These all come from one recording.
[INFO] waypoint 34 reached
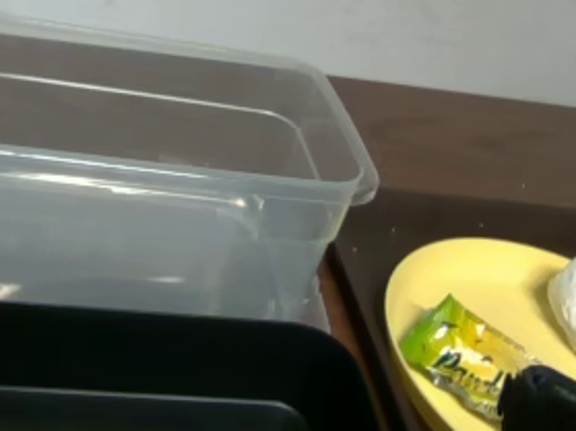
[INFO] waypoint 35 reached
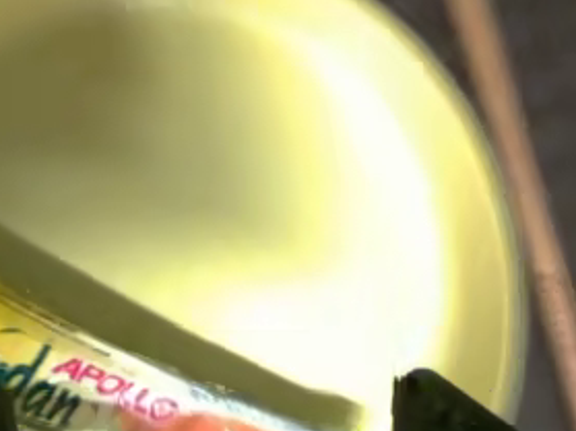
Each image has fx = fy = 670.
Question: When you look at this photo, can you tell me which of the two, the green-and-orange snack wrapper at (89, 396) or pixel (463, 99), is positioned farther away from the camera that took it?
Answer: Pixel (463, 99) is further away.

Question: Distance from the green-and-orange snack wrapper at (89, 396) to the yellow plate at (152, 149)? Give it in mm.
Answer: 64 millimetres

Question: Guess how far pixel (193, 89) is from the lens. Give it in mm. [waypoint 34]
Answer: I'd estimate 372 millimetres.

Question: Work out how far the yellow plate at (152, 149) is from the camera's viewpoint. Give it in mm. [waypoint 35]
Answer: Looks like 175 millimetres.

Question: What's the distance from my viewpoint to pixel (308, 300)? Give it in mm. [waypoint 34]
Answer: Somewhere near 360 millimetres.

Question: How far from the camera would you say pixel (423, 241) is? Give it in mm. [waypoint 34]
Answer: I'd say 442 millimetres.

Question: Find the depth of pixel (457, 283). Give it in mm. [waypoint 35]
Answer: Around 194 millimetres.

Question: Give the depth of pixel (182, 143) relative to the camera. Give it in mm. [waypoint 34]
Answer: That's 391 millimetres.

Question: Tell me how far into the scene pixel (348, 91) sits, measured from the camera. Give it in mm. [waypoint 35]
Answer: Its depth is about 191 millimetres.

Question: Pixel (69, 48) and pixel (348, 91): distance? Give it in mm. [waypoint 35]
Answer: 78 millimetres or so.

